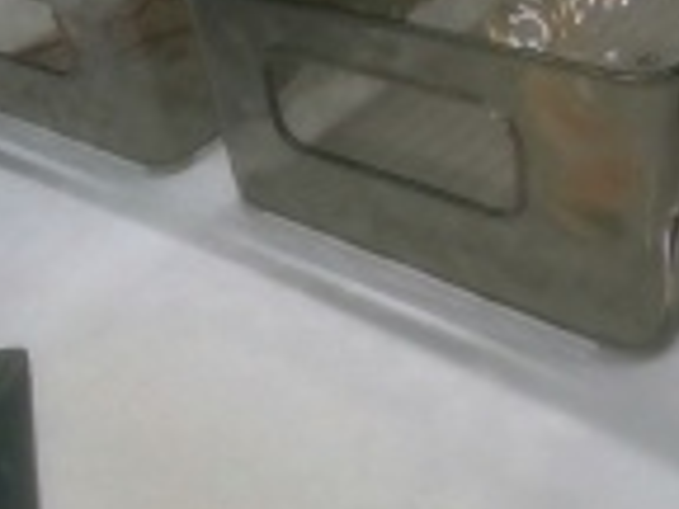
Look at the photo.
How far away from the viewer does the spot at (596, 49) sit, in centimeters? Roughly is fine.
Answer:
About 38 cm.
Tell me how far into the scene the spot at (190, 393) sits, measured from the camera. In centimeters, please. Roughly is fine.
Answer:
Somewhere near 27 cm.
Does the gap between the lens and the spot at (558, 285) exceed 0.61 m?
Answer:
no
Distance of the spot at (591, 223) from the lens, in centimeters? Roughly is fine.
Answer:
About 24 cm.
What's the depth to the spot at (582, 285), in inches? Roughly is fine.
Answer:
Roughly 10 in from the viewpoint.
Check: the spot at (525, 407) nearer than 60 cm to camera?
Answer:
yes
